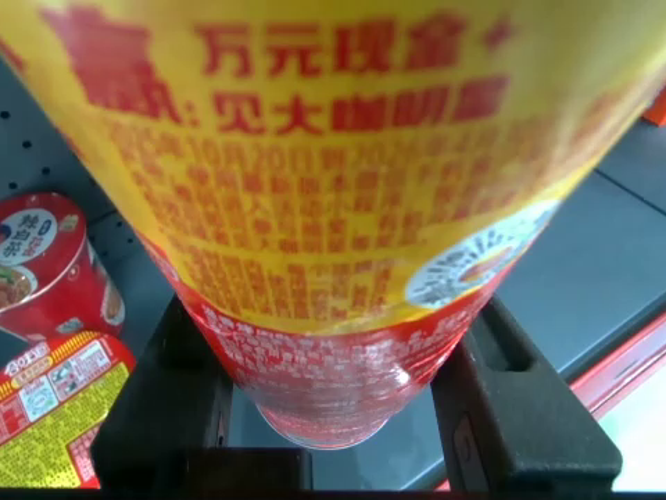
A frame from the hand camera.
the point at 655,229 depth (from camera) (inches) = 16.1
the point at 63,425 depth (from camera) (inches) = 8.2
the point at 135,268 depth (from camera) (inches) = 15.3
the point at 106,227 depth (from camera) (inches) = 14.4
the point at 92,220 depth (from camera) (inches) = 14.0
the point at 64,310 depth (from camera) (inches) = 11.1
